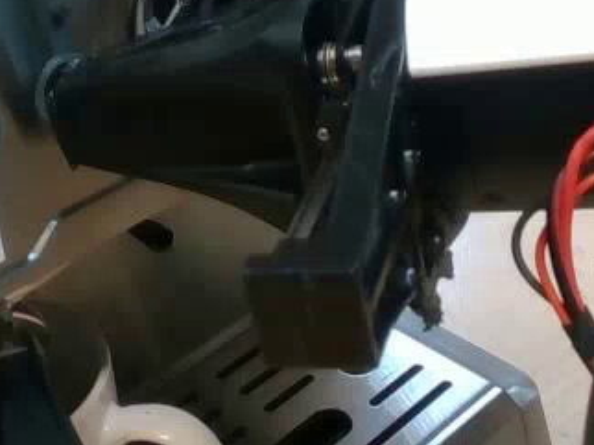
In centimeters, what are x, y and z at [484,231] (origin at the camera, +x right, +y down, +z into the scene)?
(11.3, 0.5, 68.7)

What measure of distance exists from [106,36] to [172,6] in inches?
0.89

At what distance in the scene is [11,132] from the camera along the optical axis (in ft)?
0.862

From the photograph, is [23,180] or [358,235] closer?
[358,235]

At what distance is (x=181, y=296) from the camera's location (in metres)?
0.492

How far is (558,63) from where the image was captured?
199 millimetres

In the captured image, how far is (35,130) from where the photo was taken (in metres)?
0.268

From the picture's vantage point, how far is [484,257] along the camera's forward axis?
2.183 ft

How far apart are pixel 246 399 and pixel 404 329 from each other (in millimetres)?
86

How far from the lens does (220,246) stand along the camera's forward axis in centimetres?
49.9

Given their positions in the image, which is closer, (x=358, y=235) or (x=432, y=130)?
(x=358, y=235)

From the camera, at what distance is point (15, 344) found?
30.4cm

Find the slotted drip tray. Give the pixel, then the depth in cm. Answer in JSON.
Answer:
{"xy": [388, 403], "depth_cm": 48.6}

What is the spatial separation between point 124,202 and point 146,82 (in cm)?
6.2

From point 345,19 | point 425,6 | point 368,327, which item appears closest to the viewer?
point 368,327

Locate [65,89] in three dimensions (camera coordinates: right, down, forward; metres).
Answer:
(-0.054, -0.031, 0.258)

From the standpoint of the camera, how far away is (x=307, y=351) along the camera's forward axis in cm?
18.2

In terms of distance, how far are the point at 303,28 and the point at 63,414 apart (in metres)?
0.124
